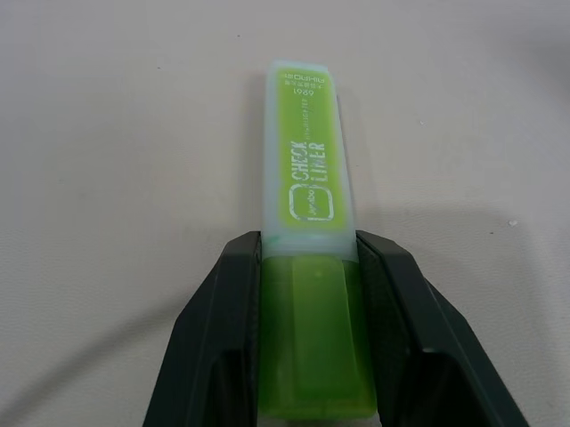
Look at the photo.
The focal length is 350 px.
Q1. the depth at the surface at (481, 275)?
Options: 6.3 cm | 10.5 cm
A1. 10.5 cm

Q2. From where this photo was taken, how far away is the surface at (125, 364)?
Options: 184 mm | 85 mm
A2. 85 mm

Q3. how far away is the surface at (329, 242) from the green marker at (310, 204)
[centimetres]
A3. 1.3 cm

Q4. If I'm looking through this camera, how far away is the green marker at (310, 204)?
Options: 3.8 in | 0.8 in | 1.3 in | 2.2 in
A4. 3.8 in

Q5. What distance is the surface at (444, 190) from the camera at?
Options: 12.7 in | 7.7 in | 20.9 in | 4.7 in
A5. 4.7 in

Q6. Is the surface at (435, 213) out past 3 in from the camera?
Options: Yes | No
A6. Yes

